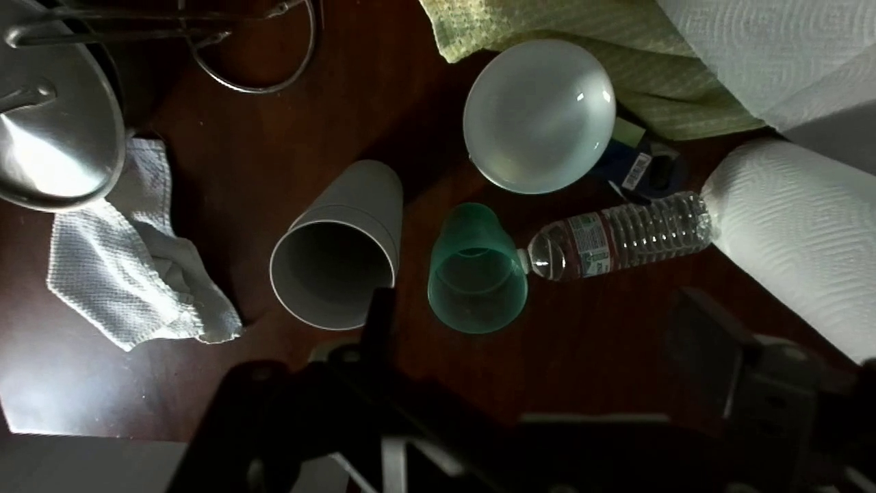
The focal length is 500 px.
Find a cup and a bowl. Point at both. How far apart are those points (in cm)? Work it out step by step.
Cup: at (339, 247), depth ≈ 47.0 cm
Bowl: at (539, 105), depth ≈ 47.0 cm
Gap in the image plane ≈ 23.0 cm
Depth gap = 47.0 − 47.0 = 0.0 cm
Total distance = √(gap in the image plane² + depth gap²) = √(23.0² + 0.0²) = 23.0 cm
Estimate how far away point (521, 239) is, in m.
0.563
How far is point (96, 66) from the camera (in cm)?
39.4
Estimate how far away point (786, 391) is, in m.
0.096
